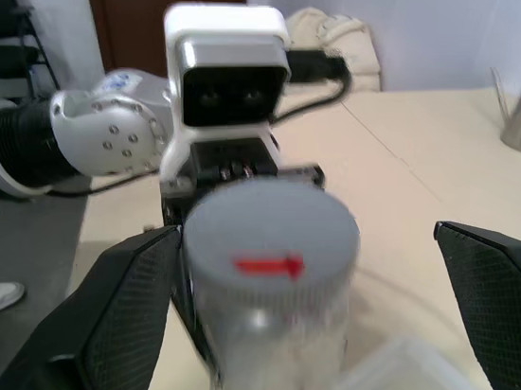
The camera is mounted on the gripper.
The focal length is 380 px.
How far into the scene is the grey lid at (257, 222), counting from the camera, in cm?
Approximately 10.0 cm.
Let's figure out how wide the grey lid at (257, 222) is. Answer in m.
About 0.044 m.
